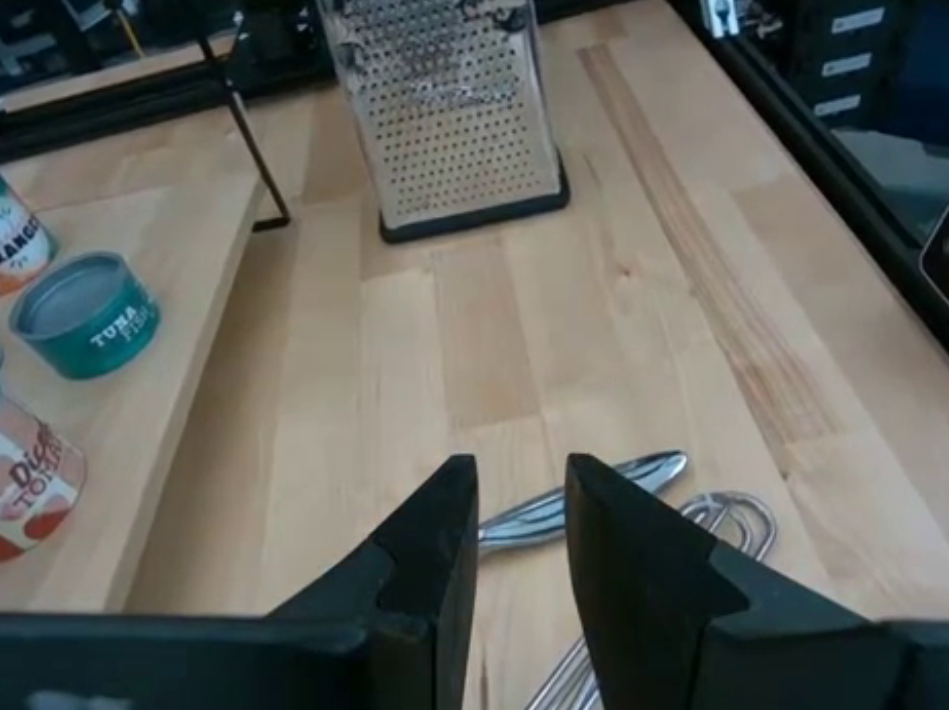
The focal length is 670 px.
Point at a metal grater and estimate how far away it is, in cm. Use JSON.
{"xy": [434, 46], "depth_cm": 35.9}
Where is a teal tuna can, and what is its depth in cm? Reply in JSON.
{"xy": [87, 314], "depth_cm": 34.5}
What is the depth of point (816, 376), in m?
0.31
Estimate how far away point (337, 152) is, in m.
0.54
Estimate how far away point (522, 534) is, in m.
0.28
